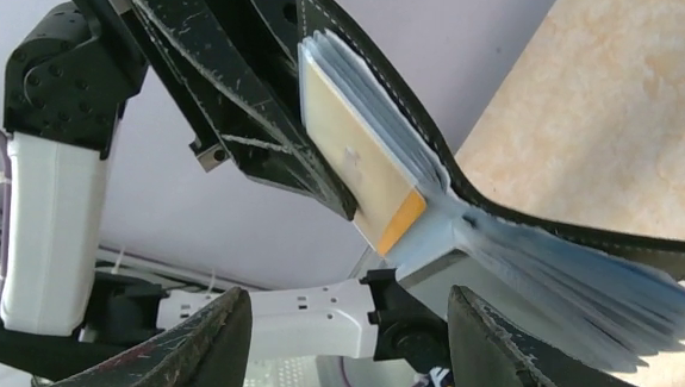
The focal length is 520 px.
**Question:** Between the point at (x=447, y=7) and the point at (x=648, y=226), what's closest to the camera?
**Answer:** point at (x=648, y=226)

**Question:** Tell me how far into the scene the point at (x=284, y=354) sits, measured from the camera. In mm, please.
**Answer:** 476

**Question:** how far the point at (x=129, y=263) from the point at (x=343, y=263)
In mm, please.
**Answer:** 330

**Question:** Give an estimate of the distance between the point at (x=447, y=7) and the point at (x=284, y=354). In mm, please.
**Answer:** 473

